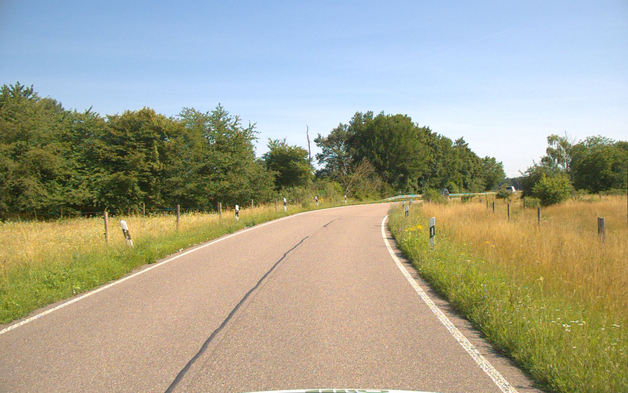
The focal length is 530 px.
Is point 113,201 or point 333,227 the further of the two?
point 113,201

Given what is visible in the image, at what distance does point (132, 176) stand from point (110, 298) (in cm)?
4009

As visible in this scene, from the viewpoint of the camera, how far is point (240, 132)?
176ft

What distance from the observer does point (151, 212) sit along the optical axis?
48.0 m

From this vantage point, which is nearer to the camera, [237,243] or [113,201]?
[237,243]

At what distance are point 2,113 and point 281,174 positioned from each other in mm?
25806

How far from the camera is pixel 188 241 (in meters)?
15.5

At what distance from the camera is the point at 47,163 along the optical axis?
4179 centimetres

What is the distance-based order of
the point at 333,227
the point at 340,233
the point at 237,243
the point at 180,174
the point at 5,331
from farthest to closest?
the point at 180,174 > the point at 333,227 > the point at 340,233 > the point at 237,243 > the point at 5,331

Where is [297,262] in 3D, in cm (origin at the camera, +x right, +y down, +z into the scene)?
(-49, 146, 1179)

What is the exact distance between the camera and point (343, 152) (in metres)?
77.2

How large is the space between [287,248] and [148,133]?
124 feet

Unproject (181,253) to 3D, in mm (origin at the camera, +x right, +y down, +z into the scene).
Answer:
(-3671, 1540, 14070)

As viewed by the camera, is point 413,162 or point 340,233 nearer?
point 340,233

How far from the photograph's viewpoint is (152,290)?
28.7ft

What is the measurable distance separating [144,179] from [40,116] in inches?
376

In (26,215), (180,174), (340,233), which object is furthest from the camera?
(180,174)

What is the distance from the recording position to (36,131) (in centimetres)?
4339

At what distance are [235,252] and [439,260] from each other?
5.84m

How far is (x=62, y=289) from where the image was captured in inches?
334

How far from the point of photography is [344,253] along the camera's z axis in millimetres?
13542

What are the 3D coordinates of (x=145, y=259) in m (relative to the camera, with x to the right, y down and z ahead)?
(-3.96, 1.43, 12.03)

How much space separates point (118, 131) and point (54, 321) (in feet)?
150
